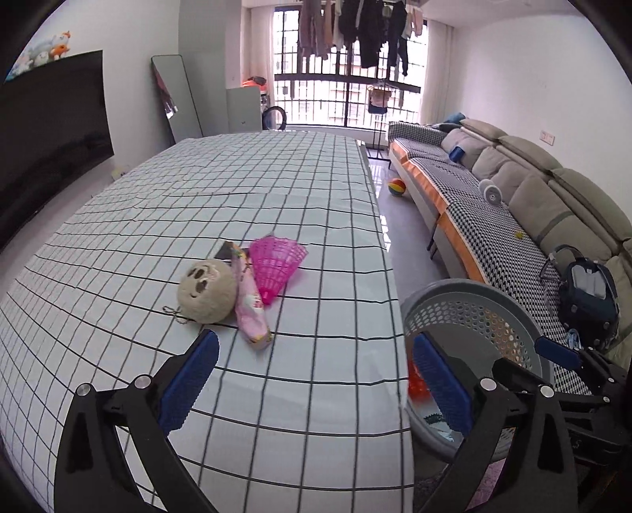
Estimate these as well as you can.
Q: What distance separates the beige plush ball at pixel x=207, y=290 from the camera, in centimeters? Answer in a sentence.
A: The depth of the beige plush ball at pixel x=207, y=290 is 20.4 cm.
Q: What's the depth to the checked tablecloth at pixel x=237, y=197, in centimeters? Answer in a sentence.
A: The checked tablecloth at pixel x=237, y=197 lies at roughly 43.5 cm from the camera.
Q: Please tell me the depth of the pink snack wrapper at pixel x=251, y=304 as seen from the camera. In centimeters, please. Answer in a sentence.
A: Relative to the camera, the pink snack wrapper at pixel x=251, y=304 sits at a depth of 21.9 cm.
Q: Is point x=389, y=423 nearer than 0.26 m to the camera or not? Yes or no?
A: yes
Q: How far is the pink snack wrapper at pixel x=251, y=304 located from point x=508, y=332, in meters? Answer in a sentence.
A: The distance of the pink snack wrapper at pixel x=251, y=304 from point x=508, y=332 is about 0.389 m.
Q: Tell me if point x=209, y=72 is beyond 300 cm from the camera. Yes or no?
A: no
